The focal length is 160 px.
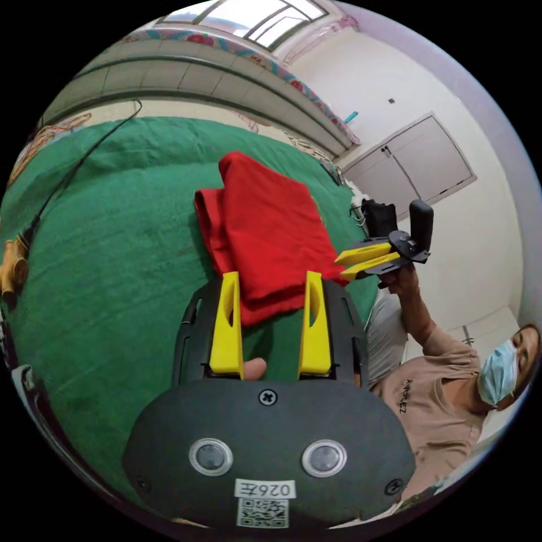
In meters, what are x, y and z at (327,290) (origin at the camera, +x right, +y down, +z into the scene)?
(0.036, 0.010, 0.102)

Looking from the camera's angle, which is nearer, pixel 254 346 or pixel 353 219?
pixel 254 346

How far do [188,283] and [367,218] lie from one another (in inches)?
33.87

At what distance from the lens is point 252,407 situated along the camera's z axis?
43 mm

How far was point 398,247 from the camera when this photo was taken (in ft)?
0.727

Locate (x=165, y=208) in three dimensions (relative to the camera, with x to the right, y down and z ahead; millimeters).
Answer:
(-147, -92, 175)

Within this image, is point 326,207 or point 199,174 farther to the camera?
point 326,207

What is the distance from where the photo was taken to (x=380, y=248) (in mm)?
229

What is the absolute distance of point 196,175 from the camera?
226mm

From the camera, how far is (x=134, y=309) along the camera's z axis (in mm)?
123

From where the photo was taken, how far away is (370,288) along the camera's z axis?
1.659 feet

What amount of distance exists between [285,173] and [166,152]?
1.069ft

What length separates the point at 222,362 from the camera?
6.4 centimetres

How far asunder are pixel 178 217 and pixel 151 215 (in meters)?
0.037

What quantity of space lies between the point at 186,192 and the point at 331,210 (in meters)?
0.472

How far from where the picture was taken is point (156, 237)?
0.159 metres

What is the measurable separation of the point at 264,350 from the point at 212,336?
14.2 cm

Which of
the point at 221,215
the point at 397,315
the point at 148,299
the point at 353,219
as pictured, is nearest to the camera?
the point at 148,299

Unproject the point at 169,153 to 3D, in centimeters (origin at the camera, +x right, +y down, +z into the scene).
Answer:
(-18.7, -22.0, 19.9)

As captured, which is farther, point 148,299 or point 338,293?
point 148,299

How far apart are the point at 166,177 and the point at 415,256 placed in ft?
1.410

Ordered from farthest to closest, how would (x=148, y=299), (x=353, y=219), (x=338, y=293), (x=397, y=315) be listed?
(x=353, y=219) → (x=397, y=315) → (x=148, y=299) → (x=338, y=293)

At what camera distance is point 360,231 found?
680 mm
